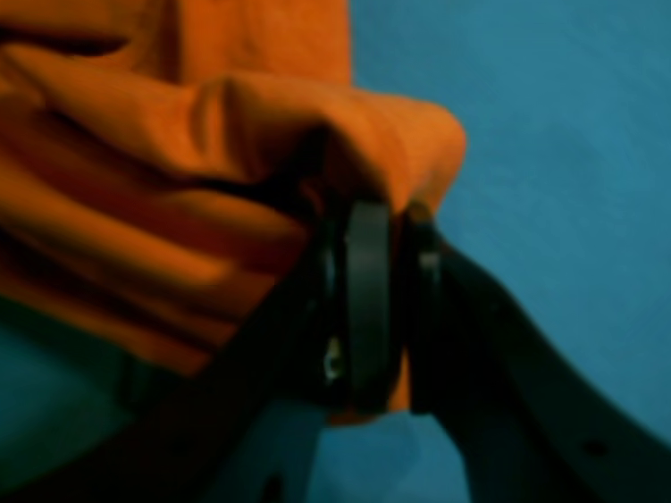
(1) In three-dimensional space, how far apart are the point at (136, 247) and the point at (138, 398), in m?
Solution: about 0.069 meters
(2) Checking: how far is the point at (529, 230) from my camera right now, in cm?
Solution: about 17.8 centimeters
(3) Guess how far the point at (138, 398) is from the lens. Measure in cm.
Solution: about 17.7 centimeters
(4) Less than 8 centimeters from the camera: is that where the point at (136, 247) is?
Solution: no
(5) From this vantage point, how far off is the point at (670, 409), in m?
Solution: about 0.164 meters
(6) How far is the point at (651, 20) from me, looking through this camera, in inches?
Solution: about 7.3 inches
